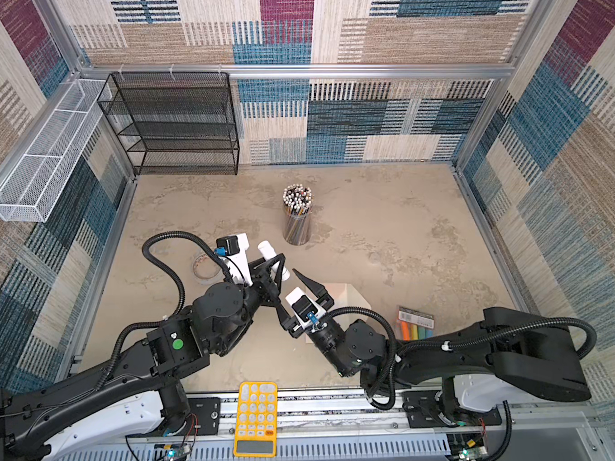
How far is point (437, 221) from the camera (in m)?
1.076
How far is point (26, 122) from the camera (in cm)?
77.0
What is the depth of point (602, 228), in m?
0.711
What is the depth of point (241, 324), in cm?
56.6
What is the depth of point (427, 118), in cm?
112.3
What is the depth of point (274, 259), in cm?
65.4
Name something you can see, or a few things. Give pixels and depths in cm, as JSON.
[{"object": "black wire shelf rack", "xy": [163, 123], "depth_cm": 111.7}, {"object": "yellow calculator", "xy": [256, 433], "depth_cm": 71.7}, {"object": "white wire mesh basket", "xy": [30, 192], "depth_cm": 71.3}, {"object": "metal cup of pencils", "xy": [297, 198], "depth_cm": 89.3}]
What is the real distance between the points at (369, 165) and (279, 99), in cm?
41.0
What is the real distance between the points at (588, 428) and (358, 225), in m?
0.673
